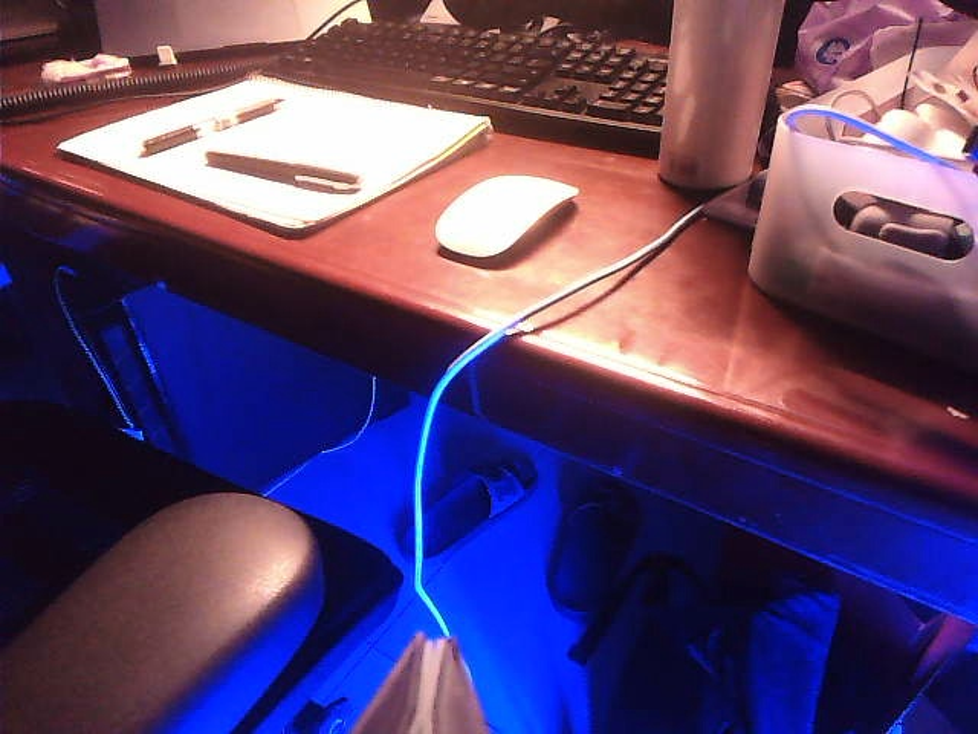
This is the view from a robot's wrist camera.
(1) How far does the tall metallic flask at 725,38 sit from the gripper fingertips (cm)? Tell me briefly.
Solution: About 43.2 centimeters straight-line.
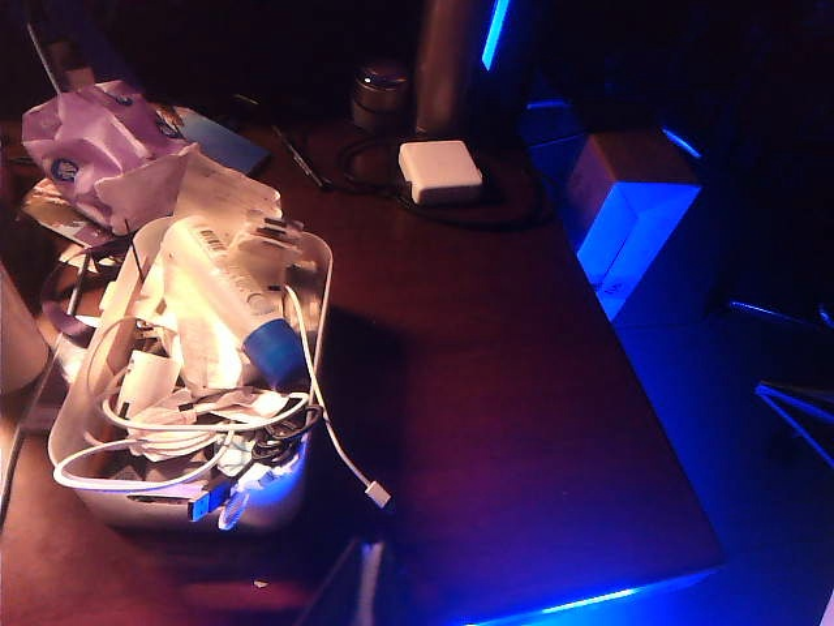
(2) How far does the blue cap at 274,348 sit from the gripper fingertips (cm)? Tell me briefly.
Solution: About 34.7 centimeters straight-line.
